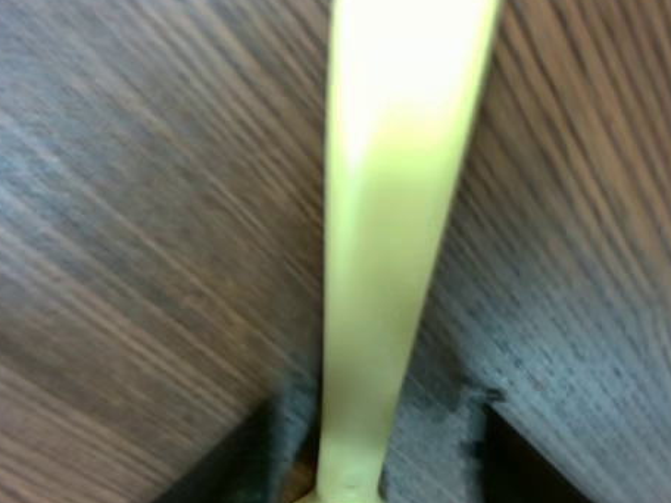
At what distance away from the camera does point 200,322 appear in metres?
0.089

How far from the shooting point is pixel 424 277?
7.2cm

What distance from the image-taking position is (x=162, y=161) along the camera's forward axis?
0.256 feet

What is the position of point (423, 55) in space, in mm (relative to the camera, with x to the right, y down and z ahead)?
(11, -24, 59)

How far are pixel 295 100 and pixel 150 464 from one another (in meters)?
0.078

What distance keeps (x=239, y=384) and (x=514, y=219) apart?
61 mm

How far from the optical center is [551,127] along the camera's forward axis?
0.260ft

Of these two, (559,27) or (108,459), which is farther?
(108,459)

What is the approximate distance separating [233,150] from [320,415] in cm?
5.4

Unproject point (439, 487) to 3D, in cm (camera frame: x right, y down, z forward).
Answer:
(2.5, 5.6, 11.0)

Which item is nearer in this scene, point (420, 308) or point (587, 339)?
point (420, 308)

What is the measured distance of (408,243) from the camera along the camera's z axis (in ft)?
0.226

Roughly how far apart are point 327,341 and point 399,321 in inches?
0.51

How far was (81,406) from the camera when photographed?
0.094m

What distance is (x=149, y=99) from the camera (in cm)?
7.5

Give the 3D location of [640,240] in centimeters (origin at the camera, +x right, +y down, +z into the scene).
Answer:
(6.0, -0.2, 8.9)

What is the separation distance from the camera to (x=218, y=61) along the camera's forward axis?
73 millimetres

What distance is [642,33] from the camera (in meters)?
0.074

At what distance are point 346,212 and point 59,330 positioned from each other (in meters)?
0.057

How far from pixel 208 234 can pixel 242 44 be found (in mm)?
31
